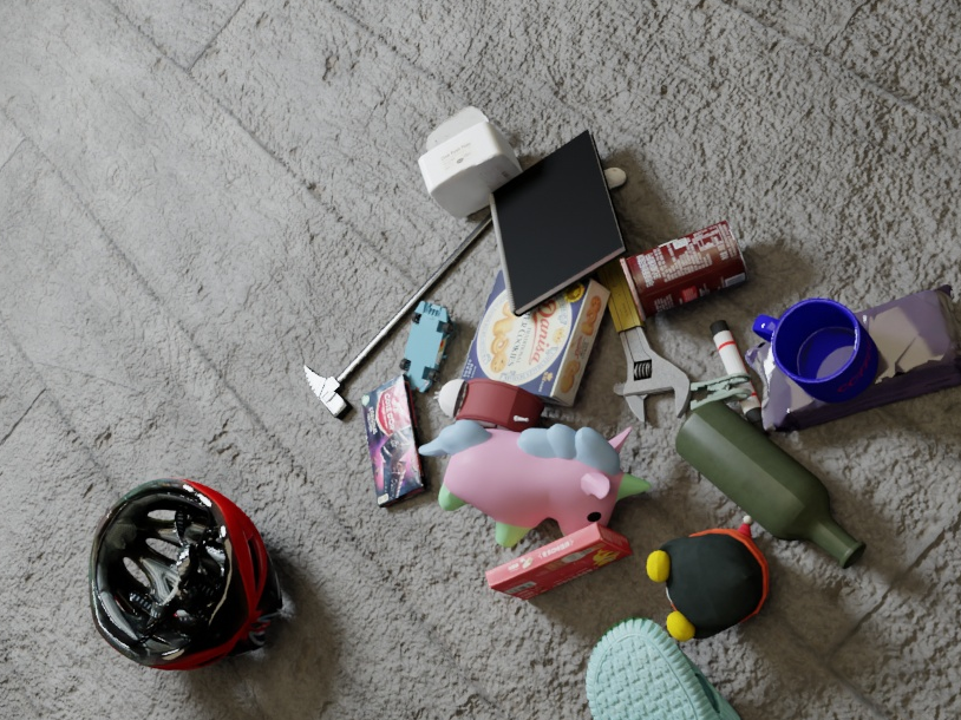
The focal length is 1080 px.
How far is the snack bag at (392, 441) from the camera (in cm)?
131.1
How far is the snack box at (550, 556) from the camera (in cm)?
112.6
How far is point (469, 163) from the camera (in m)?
1.295
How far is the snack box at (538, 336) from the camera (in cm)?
124.2
